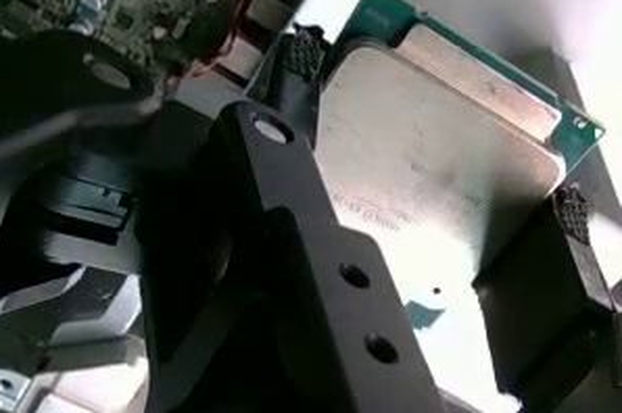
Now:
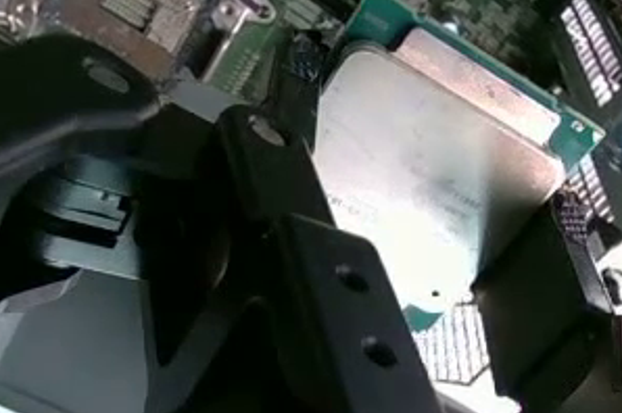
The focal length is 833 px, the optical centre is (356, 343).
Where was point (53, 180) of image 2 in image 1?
on the gripper
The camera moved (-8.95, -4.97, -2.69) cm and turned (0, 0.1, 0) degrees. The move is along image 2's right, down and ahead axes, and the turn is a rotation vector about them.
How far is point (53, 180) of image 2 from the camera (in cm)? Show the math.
Match in image 1: it moves with the camera, so can't triangulate
Estimated depth ~ 10.3 cm
